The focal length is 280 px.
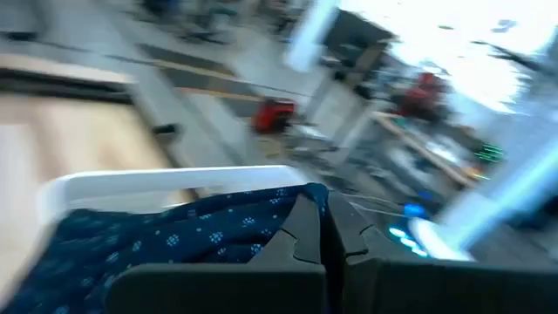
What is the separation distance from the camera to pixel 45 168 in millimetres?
476

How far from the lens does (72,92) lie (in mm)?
653

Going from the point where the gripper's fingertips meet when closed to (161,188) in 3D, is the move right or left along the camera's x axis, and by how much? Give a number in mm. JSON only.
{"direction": "left", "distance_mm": 135}

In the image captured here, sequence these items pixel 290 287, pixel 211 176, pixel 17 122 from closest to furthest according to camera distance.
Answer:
pixel 290 287, pixel 211 176, pixel 17 122

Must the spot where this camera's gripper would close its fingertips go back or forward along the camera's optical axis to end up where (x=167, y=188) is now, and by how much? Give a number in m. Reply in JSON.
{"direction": "forward", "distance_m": 0.188}

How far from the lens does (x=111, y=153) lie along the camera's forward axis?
0.582 meters

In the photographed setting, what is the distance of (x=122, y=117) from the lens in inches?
27.37

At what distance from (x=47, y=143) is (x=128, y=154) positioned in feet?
0.451

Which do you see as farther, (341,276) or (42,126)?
(42,126)

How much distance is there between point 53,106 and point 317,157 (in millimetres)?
2985

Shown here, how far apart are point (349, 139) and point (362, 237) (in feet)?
11.510

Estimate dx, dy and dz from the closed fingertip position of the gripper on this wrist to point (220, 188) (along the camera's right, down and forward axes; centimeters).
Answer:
(-8.8, 2.0, 25.0)

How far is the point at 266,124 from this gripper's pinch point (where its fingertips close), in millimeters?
3038

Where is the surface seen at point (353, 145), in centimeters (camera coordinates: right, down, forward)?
(87.8, -16.2, 344.4)

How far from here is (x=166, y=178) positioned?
292 millimetres

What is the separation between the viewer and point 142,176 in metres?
0.273

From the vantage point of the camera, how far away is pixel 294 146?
3.348m

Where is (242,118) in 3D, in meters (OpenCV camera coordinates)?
(-0.458, -0.478, 3.354)

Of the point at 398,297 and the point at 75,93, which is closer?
the point at 398,297

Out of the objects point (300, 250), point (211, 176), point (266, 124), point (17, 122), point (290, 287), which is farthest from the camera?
point (266, 124)

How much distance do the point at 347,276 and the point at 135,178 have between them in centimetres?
25.7

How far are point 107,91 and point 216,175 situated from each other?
0.562 metres

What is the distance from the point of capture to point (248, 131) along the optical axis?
3.161 m

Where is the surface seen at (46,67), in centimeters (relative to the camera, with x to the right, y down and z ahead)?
(-55.0, -21.3, 65.4)

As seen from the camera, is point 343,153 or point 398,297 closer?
point 398,297

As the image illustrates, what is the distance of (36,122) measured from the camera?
54.3 centimetres

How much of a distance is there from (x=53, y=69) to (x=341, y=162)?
10.170 feet
